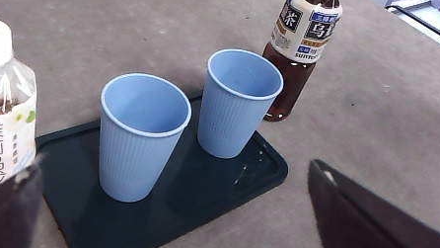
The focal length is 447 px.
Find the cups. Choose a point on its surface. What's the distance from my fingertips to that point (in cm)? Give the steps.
Where the fingertips would meet: at (179, 175), depth ≈ 12.3 cm
Cups: at (141, 135), depth ≈ 37.2 cm
Forward = object depth − fingertip depth = 37.2 − 12.3 = 24.9 cm
Right of the fingertips ≈ -3.0 cm
Down from the fingertips ≈ 2.7 cm
Straight-line distance = √(forward² + right² + down²) = √(24.9² + (-3.0)² + 2.7²) = 25.2 cm
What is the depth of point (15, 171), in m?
0.302
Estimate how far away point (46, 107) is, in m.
0.526
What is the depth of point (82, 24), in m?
0.680
